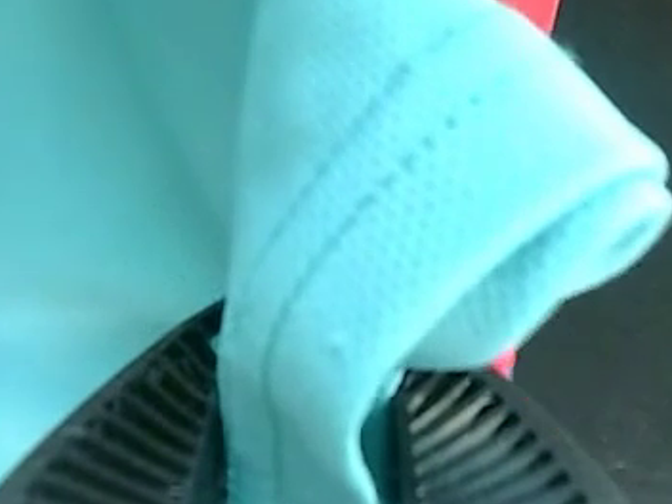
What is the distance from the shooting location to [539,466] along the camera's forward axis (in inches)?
3.78

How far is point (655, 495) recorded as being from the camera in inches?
13.17

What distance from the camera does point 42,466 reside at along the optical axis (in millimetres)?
98

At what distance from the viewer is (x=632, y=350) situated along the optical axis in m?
0.332

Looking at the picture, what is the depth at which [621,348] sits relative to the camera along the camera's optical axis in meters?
0.330

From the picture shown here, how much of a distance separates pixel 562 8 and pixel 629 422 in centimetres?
16.1

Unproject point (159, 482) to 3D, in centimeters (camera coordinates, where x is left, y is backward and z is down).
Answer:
(1.9, -9.8, 2.5)

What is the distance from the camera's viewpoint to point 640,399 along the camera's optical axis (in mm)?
332

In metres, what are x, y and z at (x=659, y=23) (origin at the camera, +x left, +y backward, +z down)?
(-0.132, -0.340, -0.093)

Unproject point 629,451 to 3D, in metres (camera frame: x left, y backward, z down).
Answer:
(-0.111, -0.330, 0.076)

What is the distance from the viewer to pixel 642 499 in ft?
1.091

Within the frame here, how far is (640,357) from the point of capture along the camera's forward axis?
13.10 inches

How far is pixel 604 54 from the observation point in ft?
1.076
